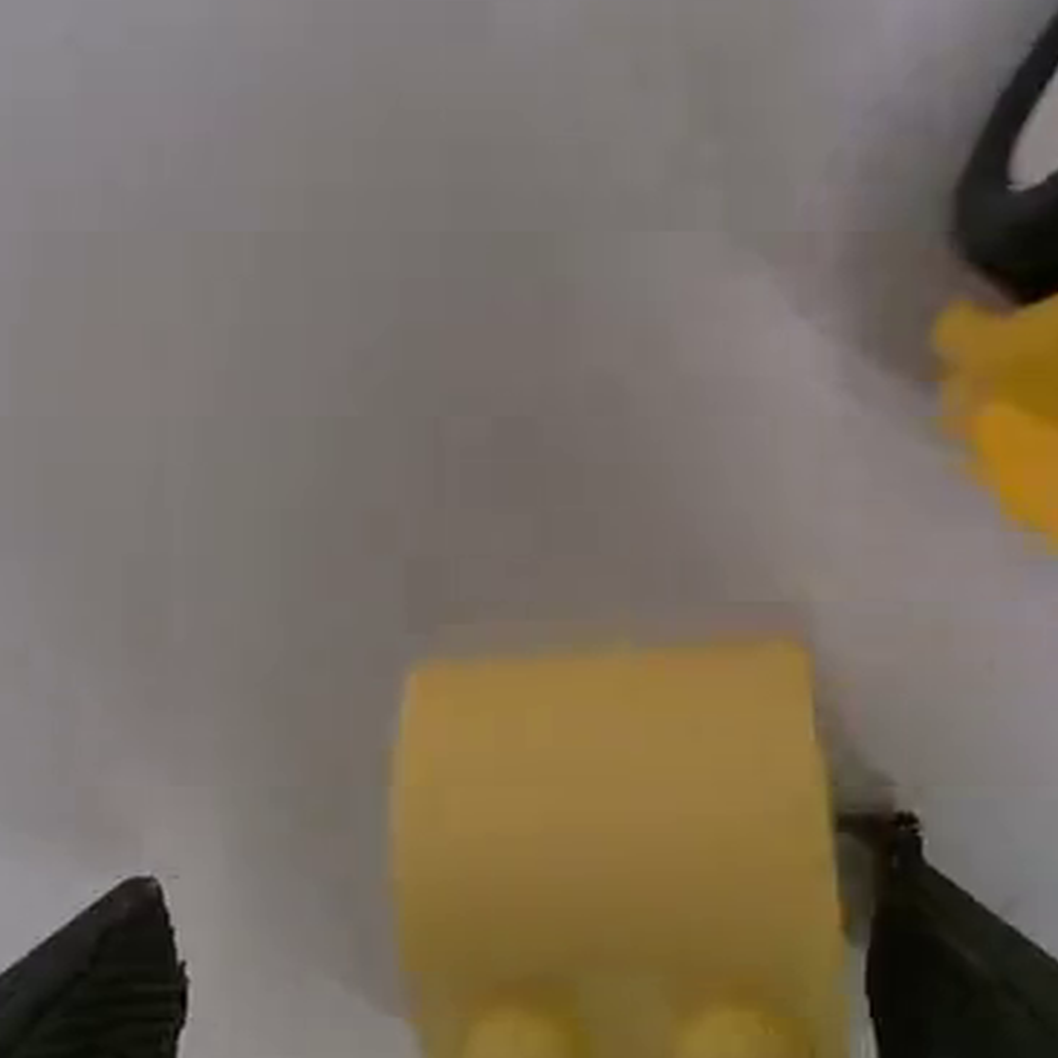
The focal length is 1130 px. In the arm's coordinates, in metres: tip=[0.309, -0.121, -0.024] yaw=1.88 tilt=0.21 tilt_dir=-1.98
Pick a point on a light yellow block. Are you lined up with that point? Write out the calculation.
Light yellow block: at (614, 813)
Where the gripper would land: (522, 929)
Error right in the picture ~ 0.009 m
Error up in the picture ~ 0.021 m
Picture right, in the arm's axes = (cos(yaw), sin(yaw)) = (cos(1.88), sin(1.88)) = (-0.304, 0.953)
Picture up, in the arm's axes = (-sin(yaw), cos(yaw)) = (-0.953, -0.304)
Move = error right * picture right + error up * picture up = 0.009 * (-0.304, 0.953) + 0.021 * (-0.953, -0.304) = (-0.023, 0.002) m
Target = tip + move = (0.309, -0.121) + (-0.023, 0.002) = (0.286, -0.119) m
Distance to move = sqrt((-0.023)**2 + 0.002**2) = 0.023 m
Lined up (within 0.02 m)? 0.023 >= 0.02, so no
